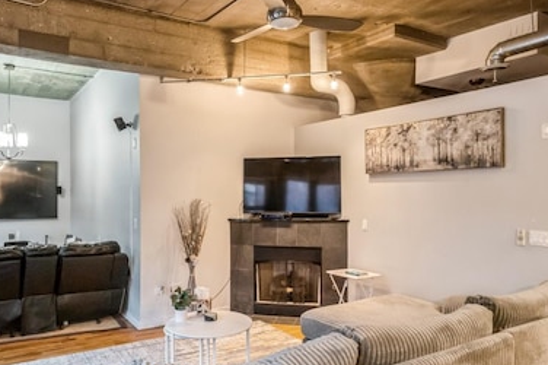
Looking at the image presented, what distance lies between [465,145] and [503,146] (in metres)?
0.33

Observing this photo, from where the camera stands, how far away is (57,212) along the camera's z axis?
820cm

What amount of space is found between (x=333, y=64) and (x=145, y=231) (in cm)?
311

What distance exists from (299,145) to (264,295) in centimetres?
210

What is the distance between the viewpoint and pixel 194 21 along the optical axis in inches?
192

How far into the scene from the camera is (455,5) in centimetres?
459

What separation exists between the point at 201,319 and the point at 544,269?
2720 millimetres

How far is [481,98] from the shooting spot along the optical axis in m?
4.24

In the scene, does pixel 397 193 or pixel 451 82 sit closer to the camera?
pixel 397 193

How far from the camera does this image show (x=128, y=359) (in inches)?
157

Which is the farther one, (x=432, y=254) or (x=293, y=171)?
(x=293, y=171)

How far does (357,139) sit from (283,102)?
1313 mm

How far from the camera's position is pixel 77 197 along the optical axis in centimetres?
785

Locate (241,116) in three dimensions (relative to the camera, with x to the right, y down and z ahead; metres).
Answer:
(-0.44, -0.85, 5.90)

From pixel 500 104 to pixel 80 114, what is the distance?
6.34m

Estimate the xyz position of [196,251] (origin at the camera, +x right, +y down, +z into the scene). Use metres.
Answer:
(-0.94, 0.83, 5.31)

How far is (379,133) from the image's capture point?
17.0 feet

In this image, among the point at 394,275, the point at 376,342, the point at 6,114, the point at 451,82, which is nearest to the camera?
the point at 376,342

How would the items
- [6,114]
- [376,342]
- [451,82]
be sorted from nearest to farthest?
[376,342], [451,82], [6,114]

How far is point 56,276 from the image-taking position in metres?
4.80

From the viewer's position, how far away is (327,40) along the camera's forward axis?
17.9ft

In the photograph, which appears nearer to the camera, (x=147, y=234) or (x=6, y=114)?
(x=147, y=234)

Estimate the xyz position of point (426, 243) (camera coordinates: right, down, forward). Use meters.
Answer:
(1.51, 0.62, 4.68)
